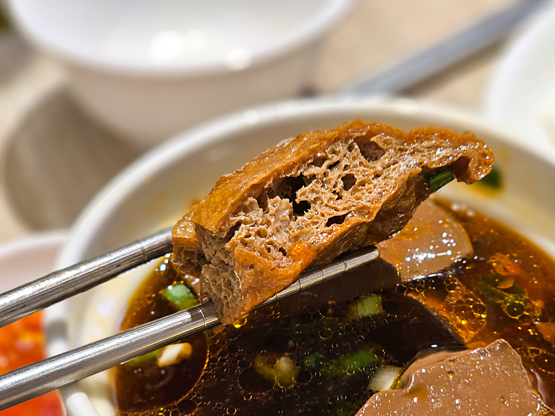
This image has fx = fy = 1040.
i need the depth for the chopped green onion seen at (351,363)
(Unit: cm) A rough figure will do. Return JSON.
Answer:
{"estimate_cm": 21}
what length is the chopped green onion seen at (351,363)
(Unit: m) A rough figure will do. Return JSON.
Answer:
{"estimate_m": 0.01}
